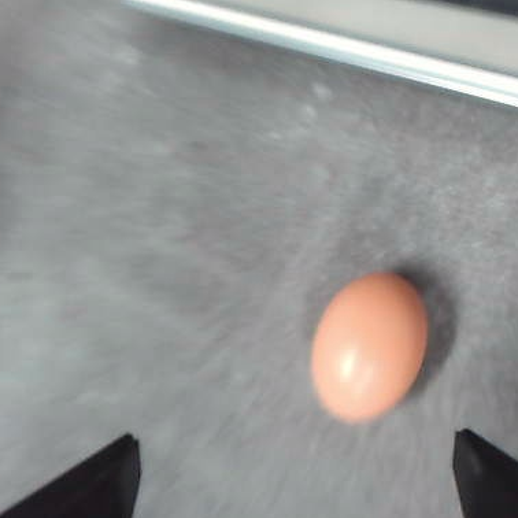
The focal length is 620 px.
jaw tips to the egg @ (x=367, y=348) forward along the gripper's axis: 10cm
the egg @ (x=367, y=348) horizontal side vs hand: Right
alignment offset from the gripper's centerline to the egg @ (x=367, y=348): Right by 3cm, then down by 3cm
